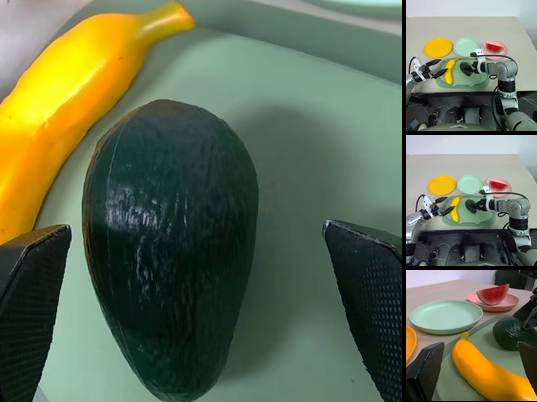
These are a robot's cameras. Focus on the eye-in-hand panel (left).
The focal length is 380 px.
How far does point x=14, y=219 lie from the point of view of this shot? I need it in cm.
Approx. 15.9 cm
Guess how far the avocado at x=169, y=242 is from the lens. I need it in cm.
Approx. 8.8 cm
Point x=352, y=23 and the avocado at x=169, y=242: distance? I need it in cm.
Approx. 11.5 cm
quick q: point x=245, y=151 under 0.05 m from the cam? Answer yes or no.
No
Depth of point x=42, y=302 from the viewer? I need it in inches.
Approx. 3.1 in
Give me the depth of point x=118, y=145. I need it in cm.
Approx. 9.9 cm
